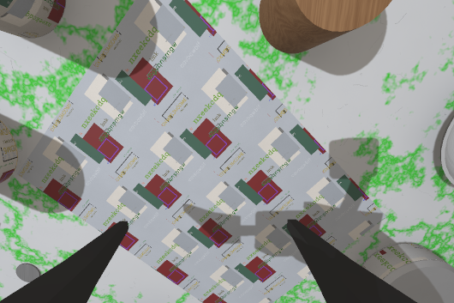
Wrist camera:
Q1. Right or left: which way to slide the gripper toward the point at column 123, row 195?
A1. Left.

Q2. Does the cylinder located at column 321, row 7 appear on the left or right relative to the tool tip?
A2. My answer: right.

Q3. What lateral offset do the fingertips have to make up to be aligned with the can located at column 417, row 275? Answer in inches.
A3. Estimate: 7.8 inches right.

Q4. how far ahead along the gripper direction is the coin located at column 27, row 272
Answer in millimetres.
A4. 64 millimetres.

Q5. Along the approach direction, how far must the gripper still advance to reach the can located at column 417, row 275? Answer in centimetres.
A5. Roughly 4.4 centimetres ahead of the tips.

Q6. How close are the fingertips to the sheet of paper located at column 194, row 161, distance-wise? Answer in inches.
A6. Estimated at 2.9 inches.

